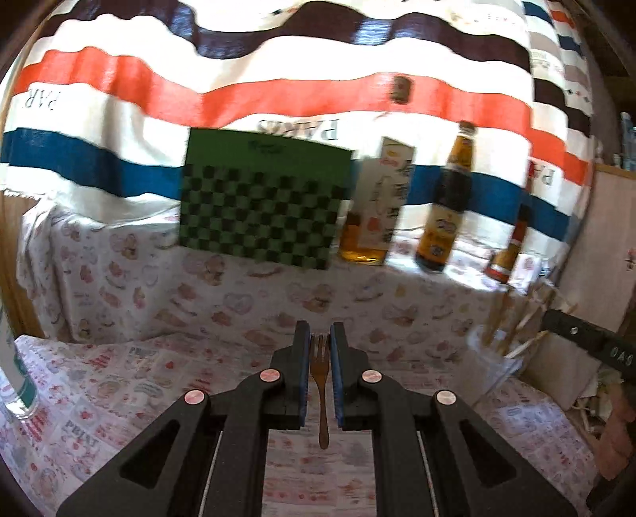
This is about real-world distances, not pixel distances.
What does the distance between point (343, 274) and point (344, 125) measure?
20.2 cm

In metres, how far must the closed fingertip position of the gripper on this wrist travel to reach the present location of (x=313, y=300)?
0.164

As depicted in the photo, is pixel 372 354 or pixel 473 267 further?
pixel 473 267

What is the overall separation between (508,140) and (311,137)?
0.969ft

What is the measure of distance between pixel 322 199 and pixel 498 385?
1.114 ft

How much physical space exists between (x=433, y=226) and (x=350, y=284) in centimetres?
15.8

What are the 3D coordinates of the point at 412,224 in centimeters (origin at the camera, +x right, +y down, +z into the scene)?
(15.0, -6.4, 35.7)

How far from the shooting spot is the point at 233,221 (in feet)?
0.774

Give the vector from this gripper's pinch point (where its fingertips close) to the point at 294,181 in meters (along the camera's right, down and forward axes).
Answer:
(-0.021, -0.116, 0.094)

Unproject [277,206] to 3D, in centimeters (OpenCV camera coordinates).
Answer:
(-3.8, -5.8, 23.3)

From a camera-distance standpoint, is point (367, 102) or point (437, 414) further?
point (367, 102)

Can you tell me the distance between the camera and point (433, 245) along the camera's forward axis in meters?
0.334

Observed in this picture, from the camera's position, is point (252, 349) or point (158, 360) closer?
point (158, 360)

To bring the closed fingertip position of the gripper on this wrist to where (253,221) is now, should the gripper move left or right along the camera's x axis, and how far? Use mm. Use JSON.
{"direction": "left", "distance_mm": 63}

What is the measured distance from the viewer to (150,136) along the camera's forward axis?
0.764ft

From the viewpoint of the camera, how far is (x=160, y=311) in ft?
0.926

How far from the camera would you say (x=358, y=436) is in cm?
21.6

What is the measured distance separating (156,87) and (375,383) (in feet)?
1.274

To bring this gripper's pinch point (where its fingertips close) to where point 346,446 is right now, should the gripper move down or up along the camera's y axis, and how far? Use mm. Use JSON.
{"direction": "down", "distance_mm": 153}

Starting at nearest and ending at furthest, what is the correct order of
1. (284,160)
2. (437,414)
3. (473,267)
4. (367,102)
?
1. (437,414)
2. (284,160)
3. (367,102)
4. (473,267)

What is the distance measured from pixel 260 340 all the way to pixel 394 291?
19.1cm

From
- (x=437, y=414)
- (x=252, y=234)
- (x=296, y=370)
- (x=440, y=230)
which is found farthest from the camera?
(x=440, y=230)

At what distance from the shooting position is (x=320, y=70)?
25.8cm

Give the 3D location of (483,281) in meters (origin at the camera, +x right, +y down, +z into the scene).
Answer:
(0.297, 0.028, 0.359)

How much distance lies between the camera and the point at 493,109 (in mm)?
240

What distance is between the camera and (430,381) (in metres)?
0.317

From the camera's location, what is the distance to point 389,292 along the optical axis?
1.003ft
